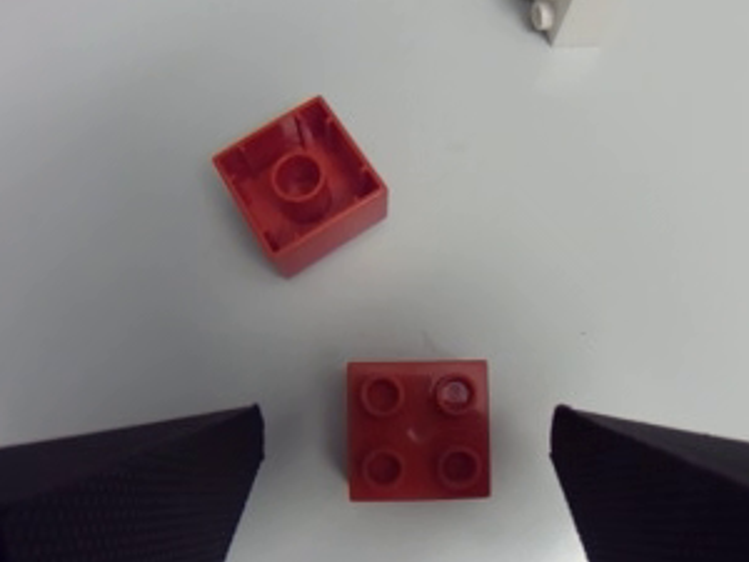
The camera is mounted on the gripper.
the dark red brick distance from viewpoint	12.1 cm
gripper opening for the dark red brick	3.1 cm
